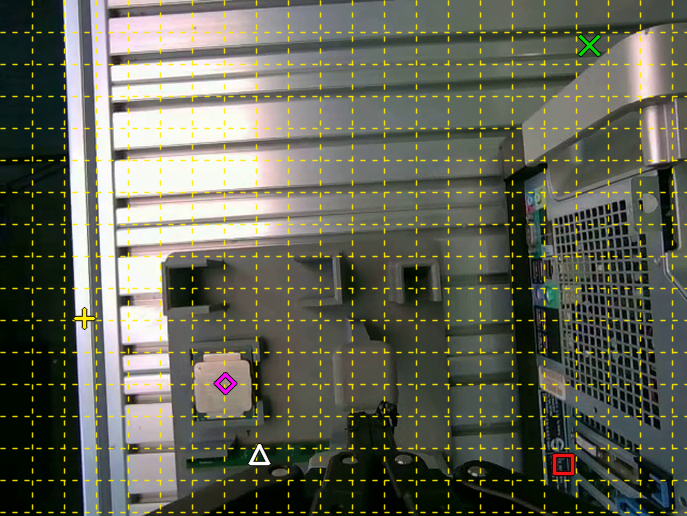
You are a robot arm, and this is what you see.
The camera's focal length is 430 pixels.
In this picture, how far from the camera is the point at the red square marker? approximately 31.9 centimeters
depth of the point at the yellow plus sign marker approximately 34.5 centimeters
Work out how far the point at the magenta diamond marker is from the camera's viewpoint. approximately 32.0 centimeters
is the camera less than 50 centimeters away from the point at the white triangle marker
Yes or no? yes
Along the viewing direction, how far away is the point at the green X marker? approximately 34.2 centimeters
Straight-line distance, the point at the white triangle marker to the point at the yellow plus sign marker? approximately 18.0 centimeters
